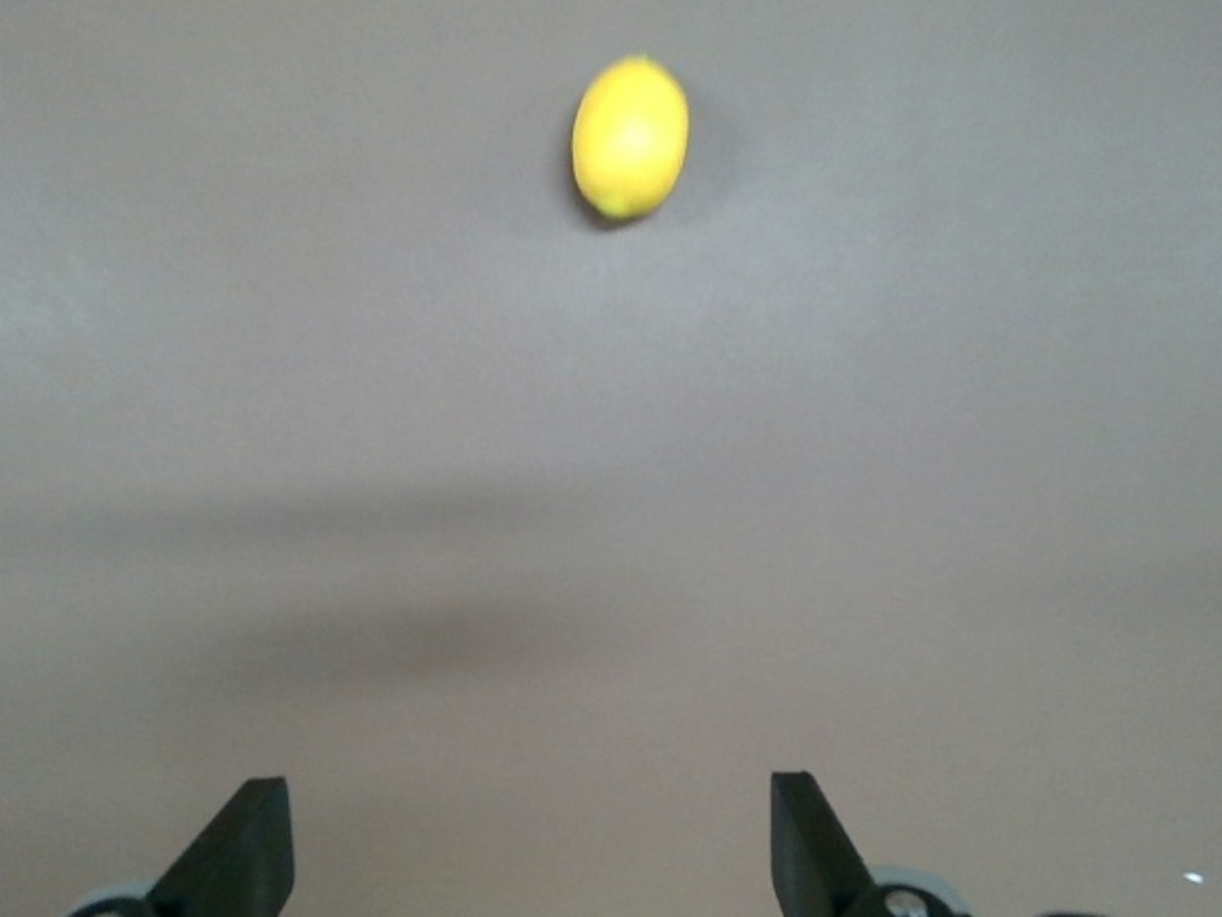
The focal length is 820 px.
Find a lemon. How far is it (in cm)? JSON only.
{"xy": [631, 131], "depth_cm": 41.8}
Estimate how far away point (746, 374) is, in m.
0.486
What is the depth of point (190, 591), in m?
0.501
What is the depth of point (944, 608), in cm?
51.3
